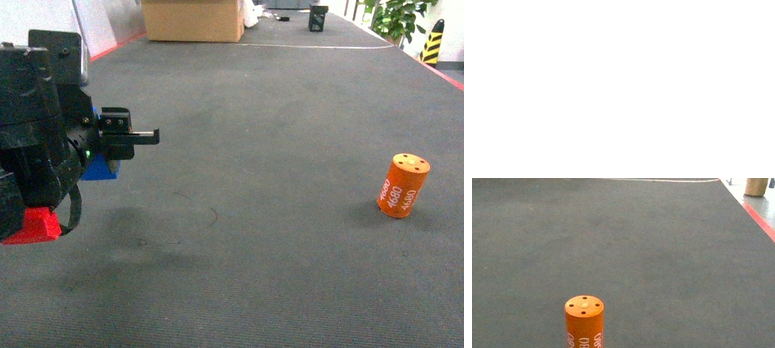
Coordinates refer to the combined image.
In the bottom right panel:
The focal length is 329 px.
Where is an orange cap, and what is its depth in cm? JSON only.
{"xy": [585, 332], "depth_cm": 37.2}
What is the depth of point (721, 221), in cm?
91.6
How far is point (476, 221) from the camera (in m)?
0.899
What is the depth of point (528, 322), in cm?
49.0
